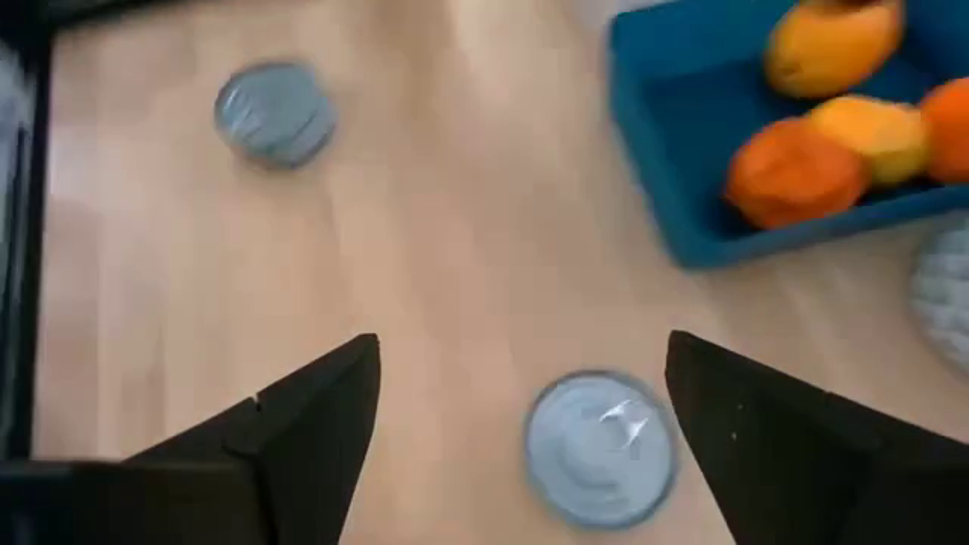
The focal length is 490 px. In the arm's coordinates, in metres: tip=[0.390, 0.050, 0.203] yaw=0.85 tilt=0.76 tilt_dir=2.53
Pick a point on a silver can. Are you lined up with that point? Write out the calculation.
Silver can: at (601, 445)
Where the gripper would land if it went straight down: (533, 431)
Gap right in the image ≈ 0.038 m
Gap up in the image ≈ -0.009 m
Image right, in the arm's axes = (cos(yaw), sin(yaw)) = (cos(0.85), sin(0.85)) = (0.660, 0.751)
Image up, in the arm's axes = (-sin(yaw), cos(yaw)) = (-0.751, 0.660)
Move = gap right · image right + gap up · image up = 0.038 · (0.660, 0.751) + (-0.009) · (-0.751, 0.660) = (0.032, 0.023) m
New position = tip + move = (0.390, 0.050) + (0.032, 0.023) = (0.422, 0.073) m
Distance to move = √(0.032² + 0.023²) = 0.039 m
Lined up (within 0.02 m)? 0.039 ≥ 0.02, so no
